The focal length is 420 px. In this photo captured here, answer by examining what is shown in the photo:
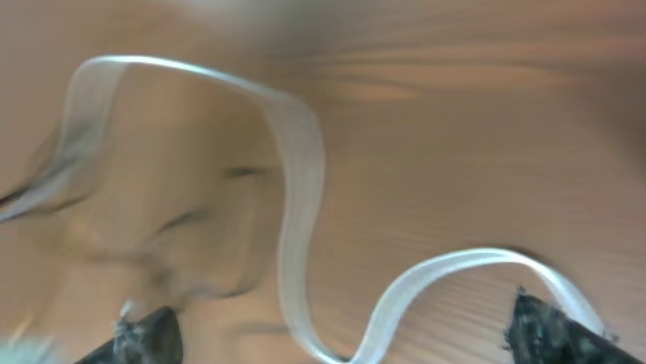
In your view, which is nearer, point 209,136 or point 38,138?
point 209,136

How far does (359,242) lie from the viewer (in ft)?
0.934

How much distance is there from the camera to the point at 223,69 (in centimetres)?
49.7

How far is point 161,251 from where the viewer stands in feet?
1.693

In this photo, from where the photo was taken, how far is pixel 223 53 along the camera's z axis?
0.506m

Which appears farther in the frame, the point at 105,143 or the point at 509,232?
the point at 105,143

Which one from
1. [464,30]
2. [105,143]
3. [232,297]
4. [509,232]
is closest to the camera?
[509,232]

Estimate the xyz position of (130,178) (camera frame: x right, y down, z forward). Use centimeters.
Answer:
(-29.9, -0.5, 65.8)

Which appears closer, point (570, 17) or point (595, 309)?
point (595, 309)

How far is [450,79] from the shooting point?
0.258 metres

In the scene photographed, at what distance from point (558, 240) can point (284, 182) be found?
0.736 feet

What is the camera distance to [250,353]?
1.131 ft

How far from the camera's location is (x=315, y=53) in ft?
1.211

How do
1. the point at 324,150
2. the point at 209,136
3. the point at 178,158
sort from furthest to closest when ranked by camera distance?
the point at 178,158
the point at 209,136
the point at 324,150

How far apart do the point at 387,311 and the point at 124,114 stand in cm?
66.8

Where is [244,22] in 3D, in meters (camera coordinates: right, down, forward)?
(-0.089, -0.181, 0.483)

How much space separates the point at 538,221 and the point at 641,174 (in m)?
0.047

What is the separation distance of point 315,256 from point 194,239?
0.200m

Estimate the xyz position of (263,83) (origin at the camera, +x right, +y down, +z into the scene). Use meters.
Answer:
(-0.059, -0.098, 0.422)

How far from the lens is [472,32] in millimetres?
254

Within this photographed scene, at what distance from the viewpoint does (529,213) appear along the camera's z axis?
0.206m

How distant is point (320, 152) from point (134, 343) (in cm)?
26.5

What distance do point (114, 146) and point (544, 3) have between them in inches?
28.82
